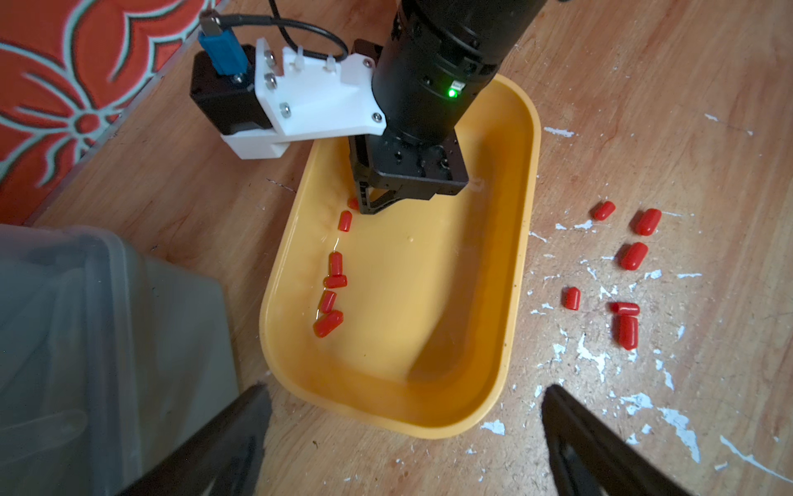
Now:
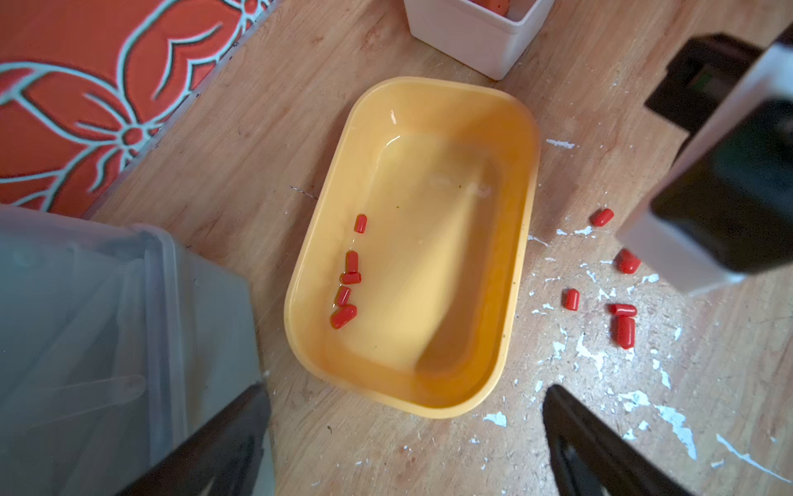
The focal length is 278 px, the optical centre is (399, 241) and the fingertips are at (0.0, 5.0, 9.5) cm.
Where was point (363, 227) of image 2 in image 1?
[348, 225]
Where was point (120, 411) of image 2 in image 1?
[54, 455]
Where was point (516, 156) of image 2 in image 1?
[513, 144]
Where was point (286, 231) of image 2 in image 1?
[264, 229]
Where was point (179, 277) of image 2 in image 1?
[130, 288]
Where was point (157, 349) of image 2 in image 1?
[102, 376]
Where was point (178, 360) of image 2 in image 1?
[130, 387]
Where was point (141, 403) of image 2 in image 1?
[81, 443]
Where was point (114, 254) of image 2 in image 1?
[51, 262]
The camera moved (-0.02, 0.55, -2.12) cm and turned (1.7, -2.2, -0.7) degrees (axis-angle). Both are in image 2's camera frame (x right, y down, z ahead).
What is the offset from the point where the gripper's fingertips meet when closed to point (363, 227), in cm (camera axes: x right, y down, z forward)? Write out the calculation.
Same point in image 1: (348, 225)
Lens distortion: small
Without the rotation = (348, 225) rotated by (-1.7, 2.2, 0.7) degrees = (359, 233)
Shift in y = 233 - 227 = 6 px, too small to triangulate
Estimated depth ~ 28.6 cm
Right of the camera = (x - centre x) * depth / focal length = (363 - 399) * 28.6 / 278 = -3.7 cm
Down from the camera = (y - centre y) * depth / focal length = (227 - 241) * 28.6 / 278 = -1.4 cm
Offset = (right, down, depth) - fingertips = (-3.7, -1.4, 28.6) - (0.0, 5.0, 9.5) = (-3.7, -6.4, 19.1) cm
Would the fingertips close on that exact spot? no
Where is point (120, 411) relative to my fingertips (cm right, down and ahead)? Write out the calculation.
Same point in image 1: (54, 455)
Lens distortion: small
Without the rotation = (54, 455) rotated by (-1.7, 2.2, 0.7) degrees = (70, 454)
Shift in x = 70 - 120 = -50 px
Pixels from centre = 70 - 399 = -329 px
Depth = (focal length * move right - pixels from centre * move ahead) / shift = (278 * (-0.02) - (-329) * (-2.12)) / (-50) = (-5.56 - 697.48) / (-50) = -703.04 / (-50) = 14.1 cm
Right of the camera ~ -14.2 cm
Down from the camera ~ 8.1 cm
Offset = (right, down, depth) - fingertips = (-14.2, 8.1, 14.1) - (0.0, 5.0, 9.5) = (-14.2, 3.1, 4.6) cm
Would the fingertips close on that exact spot? no
